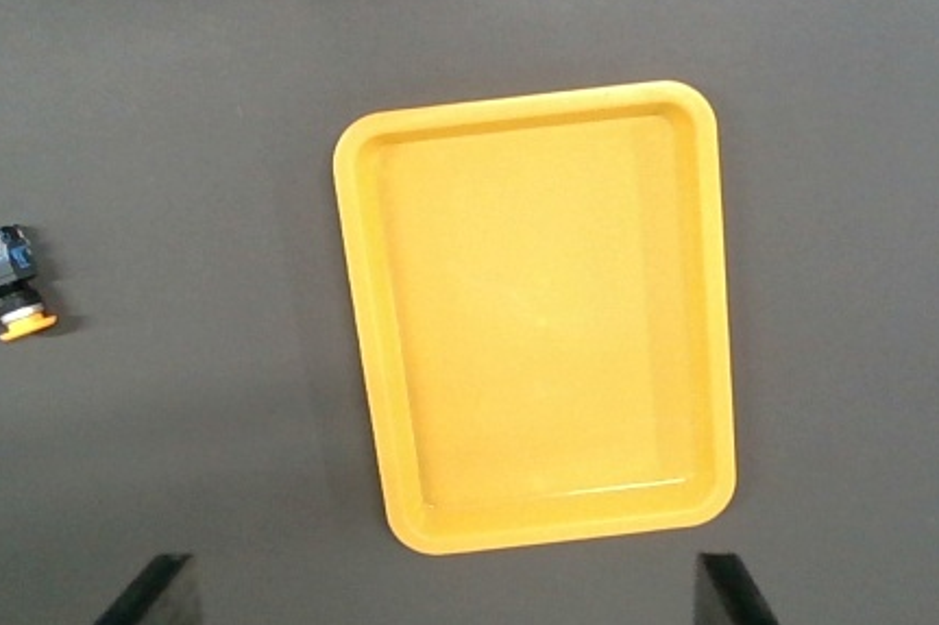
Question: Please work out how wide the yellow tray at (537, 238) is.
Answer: 26.7 cm

